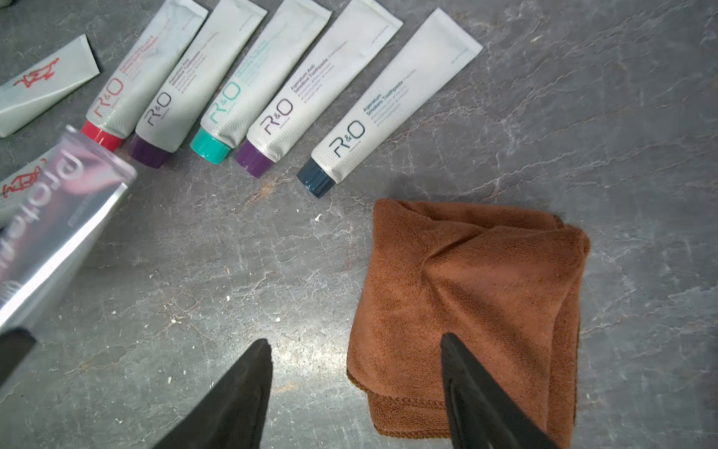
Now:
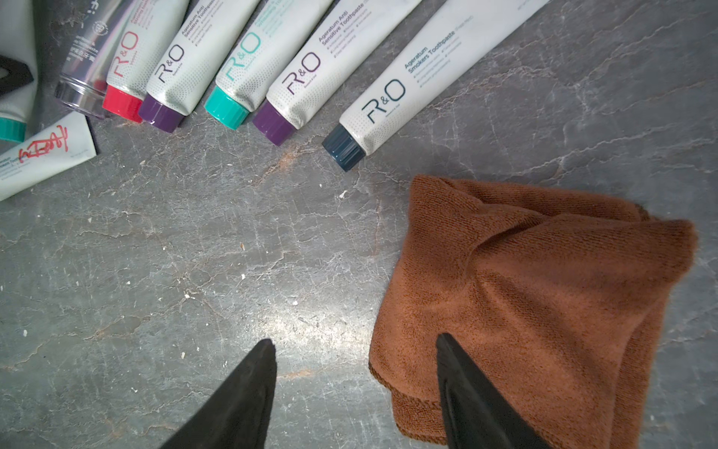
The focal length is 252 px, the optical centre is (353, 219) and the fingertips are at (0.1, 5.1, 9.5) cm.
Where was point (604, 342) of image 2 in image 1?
[536, 331]
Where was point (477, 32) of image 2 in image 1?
[421, 81]
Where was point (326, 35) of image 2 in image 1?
[297, 84]
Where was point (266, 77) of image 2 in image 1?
[246, 119]
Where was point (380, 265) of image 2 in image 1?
[353, 279]
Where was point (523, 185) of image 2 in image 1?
[467, 204]
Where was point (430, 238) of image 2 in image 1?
[389, 253]
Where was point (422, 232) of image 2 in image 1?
[383, 248]
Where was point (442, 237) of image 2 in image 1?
[399, 251]
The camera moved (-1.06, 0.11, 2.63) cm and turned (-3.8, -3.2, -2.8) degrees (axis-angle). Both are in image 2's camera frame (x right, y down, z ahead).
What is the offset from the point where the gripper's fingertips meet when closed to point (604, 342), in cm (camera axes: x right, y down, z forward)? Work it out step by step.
Match in image 1: (536, 331)
Lens distortion: small
Corrected for the turn = (536, 331) rotated by (3.8, 3.2, 2.8) degrees = (547, 325)
Parallax in x = 547 - 604 = -57 px
Pixels from centre = 547 - 353 = 194 px
Depth = (focal length * move right - pixels from centre * move ahead) / parallax = (252 * (-1.06) - 194 * 2.63) / (-57) = (-267.12 - 510.22) / (-57) = -777.34 / (-57) = 13.6 cm
Right of the camera ~ 13.6 cm
Down from the camera ~ 6.2 cm
Offset = (right, down, depth) - fingertips = (13.6, 6.2, 13.6) - (0.1, 5.1, 9.5) = (13.5, 1.1, 4.1) cm
Between the fingers? no
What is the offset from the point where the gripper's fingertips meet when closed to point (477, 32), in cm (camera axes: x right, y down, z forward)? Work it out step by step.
Match in image 1: (421, 81)
Lens distortion: small
Corrected for the turn = (421, 81) rotated by (3.8, 3.2, 2.8) degrees = (447, 60)
Parallax in x = 447 - 477 = -30 px
Pixels from centre = 447 - 353 = 94 px
Depth = (focal length * move right - pixels from centre * move ahead) / parallax = (252 * (-1.06) - 94 * 2.63) / (-30) = (-267.12 - 247.22) / (-30) = -514.34 / (-30) = 17.1 cm
Right of the camera ~ 8.4 cm
Down from the camera ~ -11.9 cm
Offset = (right, down, depth) - fingertips = (8.4, -11.9, 17.1) - (0.1, 5.1, 9.5) = (8.3, -17.0, 7.6) cm
Between the fingers? no
